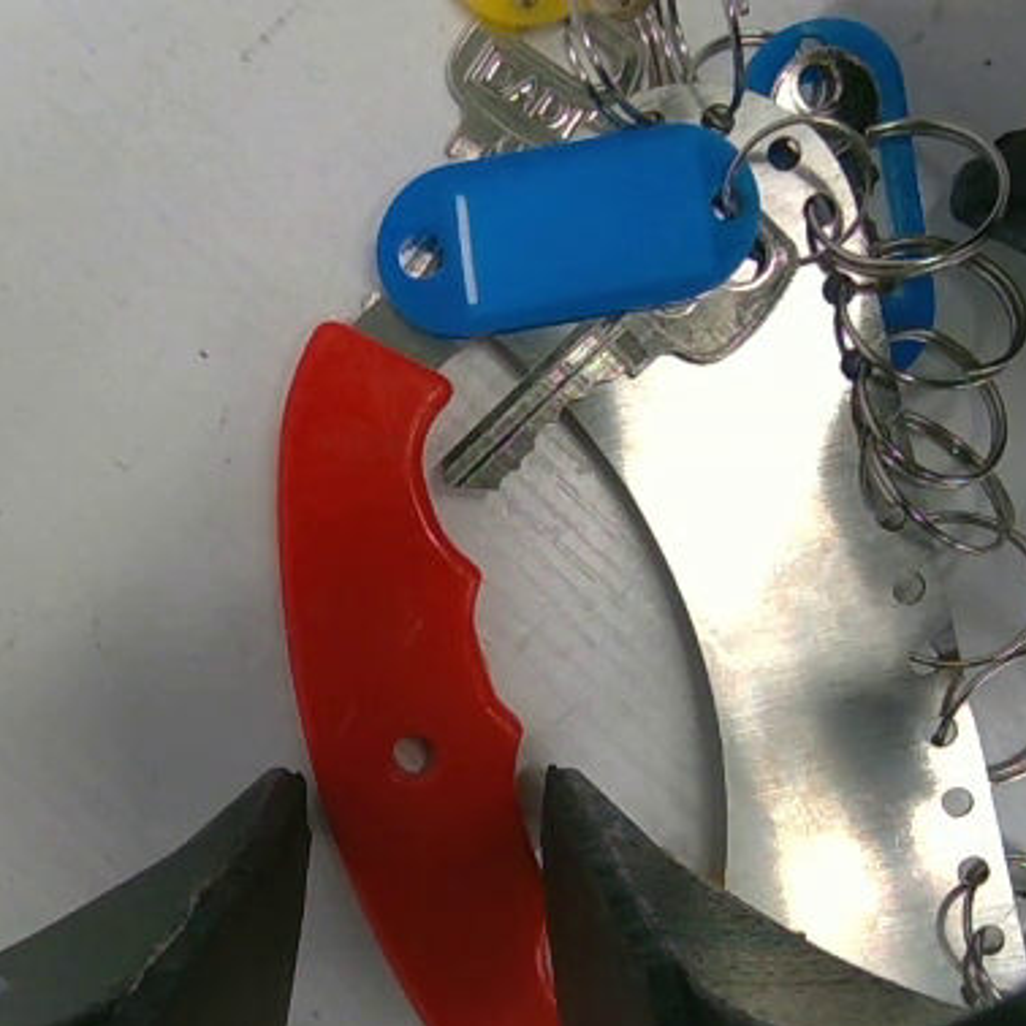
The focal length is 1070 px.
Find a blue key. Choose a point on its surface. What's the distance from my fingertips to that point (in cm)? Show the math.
Where the fingertips would meet: at (427, 791), depth ≈ 14.9 cm
Blue key: at (617, 223), depth ≈ 13.5 cm
Forward = object depth - fingertip depth = 13.5 - 14.9 = -1.4 cm
Right of the fingertips ≈ 2.4 cm
Down from the fingertips ≈ -7.4 cm
Total distance = sqrt(forward^2 + right^2 + down^2) = sqrt((-1.4)^2 + 2.4^2 + (-7.4)^2) = 7.9 cm
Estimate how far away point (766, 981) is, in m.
0.08
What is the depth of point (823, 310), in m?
0.14
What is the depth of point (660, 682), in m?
0.15
